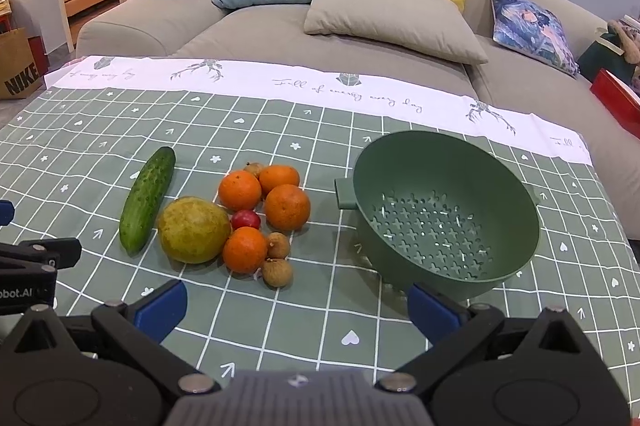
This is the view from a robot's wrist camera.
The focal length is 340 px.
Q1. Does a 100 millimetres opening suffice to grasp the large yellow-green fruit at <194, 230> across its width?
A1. yes

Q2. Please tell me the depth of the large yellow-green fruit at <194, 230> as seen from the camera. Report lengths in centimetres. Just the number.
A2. 28.7

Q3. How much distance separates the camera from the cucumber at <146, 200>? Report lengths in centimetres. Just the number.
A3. 33.7

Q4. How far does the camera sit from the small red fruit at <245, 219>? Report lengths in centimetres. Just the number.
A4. 33.9

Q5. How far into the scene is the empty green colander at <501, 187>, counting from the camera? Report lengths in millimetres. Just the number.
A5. 333

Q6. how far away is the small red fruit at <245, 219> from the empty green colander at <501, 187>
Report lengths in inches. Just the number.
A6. 11.0

